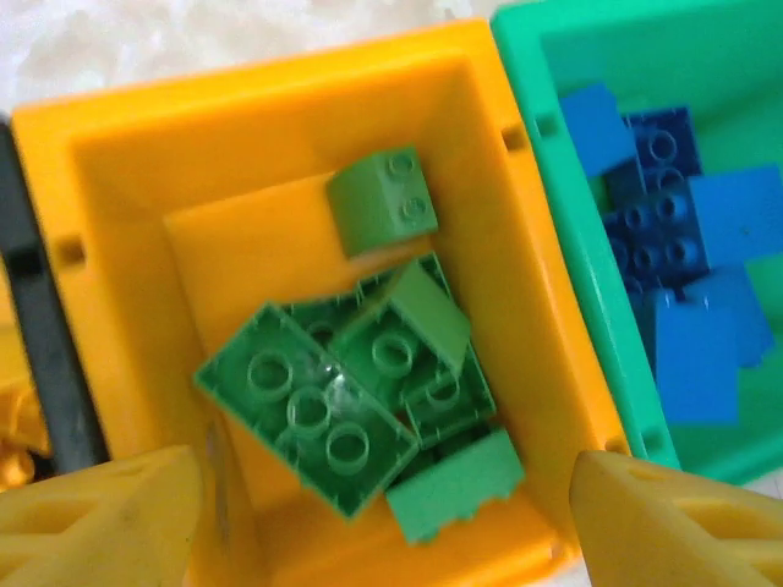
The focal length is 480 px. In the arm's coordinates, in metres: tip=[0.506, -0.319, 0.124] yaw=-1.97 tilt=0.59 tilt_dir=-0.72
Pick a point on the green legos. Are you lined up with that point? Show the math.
Green legos: pixel (306, 415)
Spot straight below the gripper: (350, 429)
Gap right in the image: about -0.013 m
Gap up in the image: about 0.004 m
Image right, in the arm's axes = (cos(yaw), sin(yaw)) = (cos(-1.97), sin(-1.97)) = (-0.389, -0.921)
Image up, in the arm's axes = (-sin(yaw), cos(yaw)) = (0.921, -0.389)
Move = gap right * image right + gap up * image up = -0.013 * (-0.389, -0.921) + 0.004 * (0.921, -0.389) = (0.009, 0.010) m
New position = tip + move = (0.506, -0.319) + (0.009, 0.010) = (0.515, -0.309) m
Length of the move = sqrt(0.009^2 + 0.010^2) = 0.013 m
Lined up (within 0.02 m)? 0.013 < 0.02, so yes
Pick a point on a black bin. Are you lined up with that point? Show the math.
Black bin: pixel (55, 380)
Spot straight below the gripper: (350, 429)
Gap right in the image: about -0.070 m
Gap up in the image: about 0.016 m
Image right, in the arm's axes = (cos(yaw), sin(yaw)) = (cos(-1.97), sin(-1.97)) = (-0.389, -0.921)
Image up, in the arm's axes = (-sin(yaw), cos(yaw)) = (0.921, -0.389)
Move = gap right * image right + gap up * image up = -0.070 * (-0.389, -0.921) + 0.016 * (0.921, -0.389) = (0.042, 0.058) m
New position = tip + move = (0.506, -0.319) + (0.042, 0.058) = (0.548, -0.261) m
Length of the move = sqrt(0.042^2 + 0.058^2) = 0.072 m
Lined up (within 0.02 m)? 0.072 >= 0.02, so no
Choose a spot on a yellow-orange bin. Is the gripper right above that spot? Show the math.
Yellow-orange bin: pixel (282, 110)
Spot straight below the gripper: (350, 429)
Gap right in the image: about -0.023 m
Gap up in the image: about 0.085 m
Image right, in the arm's axes = (cos(yaw), sin(yaw)) = (cos(-1.97), sin(-1.97)) = (-0.389, -0.921)
Image up, in the arm's axes = (-sin(yaw), cos(yaw)) = (0.921, -0.389)
Move = gap right * image right + gap up * image up = -0.023 * (-0.389, -0.921) + 0.085 * (0.921, -0.389) = (0.087, -0.012) m
New position = tip + move = (0.506, -0.319) + (0.087, -0.012) = (0.593, -0.331) m
Length of the move = sqrt(0.087^2 + (-0.012)^2) = 0.088 m
Lined up (within 0.02 m)? 0.088 >= 0.02, so no
